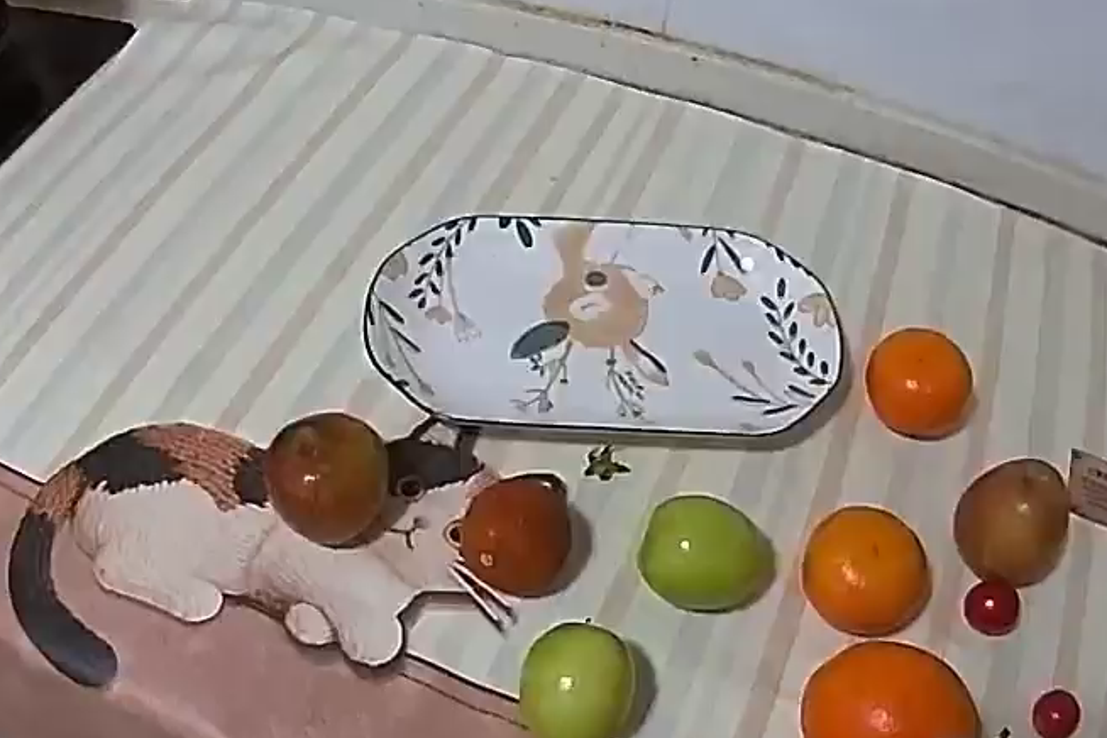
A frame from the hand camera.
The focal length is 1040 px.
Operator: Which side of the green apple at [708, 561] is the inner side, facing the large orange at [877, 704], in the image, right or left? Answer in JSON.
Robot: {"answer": "right"}
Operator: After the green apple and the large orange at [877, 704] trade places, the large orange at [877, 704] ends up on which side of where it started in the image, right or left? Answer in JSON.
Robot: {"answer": "left"}
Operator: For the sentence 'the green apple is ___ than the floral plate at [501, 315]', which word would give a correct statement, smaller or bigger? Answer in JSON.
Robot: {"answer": "smaller"}
